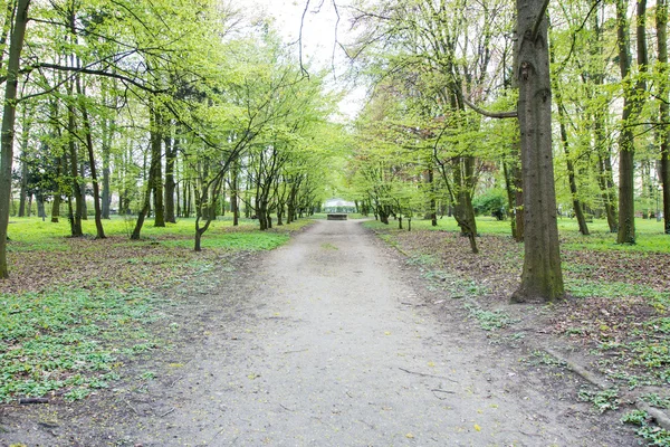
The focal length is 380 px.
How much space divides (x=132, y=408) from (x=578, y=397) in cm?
361

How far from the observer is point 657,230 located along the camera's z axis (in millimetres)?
16844

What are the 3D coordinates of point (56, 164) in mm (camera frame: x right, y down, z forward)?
(-11980, -2521, 16516)

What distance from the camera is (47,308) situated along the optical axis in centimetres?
523

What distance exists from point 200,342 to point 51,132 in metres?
15.1

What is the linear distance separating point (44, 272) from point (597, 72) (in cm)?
1860

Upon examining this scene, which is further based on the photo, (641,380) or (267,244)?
(267,244)

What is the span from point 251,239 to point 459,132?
8.75 meters

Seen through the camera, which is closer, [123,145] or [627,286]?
[627,286]

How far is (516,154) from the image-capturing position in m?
11.6

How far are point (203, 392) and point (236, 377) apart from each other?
36cm

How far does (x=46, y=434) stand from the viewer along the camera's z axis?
2.59 meters

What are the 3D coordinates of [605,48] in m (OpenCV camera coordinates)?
(11.43, -7.38, 16.22)

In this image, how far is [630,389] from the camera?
310 cm

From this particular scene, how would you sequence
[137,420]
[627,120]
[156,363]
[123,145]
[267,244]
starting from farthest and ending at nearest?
[123,145], [267,244], [627,120], [156,363], [137,420]

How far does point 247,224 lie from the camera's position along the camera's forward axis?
27531 mm

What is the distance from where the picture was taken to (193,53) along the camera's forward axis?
872 cm

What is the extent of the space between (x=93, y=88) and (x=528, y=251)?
15.2m

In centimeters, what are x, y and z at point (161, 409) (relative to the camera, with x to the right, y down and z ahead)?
(-137, 146, 302)

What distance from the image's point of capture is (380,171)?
2538 cm

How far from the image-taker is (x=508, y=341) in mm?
4500

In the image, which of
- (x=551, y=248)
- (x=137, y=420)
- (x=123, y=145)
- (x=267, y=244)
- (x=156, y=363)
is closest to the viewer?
(x=137, y=420)

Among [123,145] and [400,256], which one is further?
[123,145]
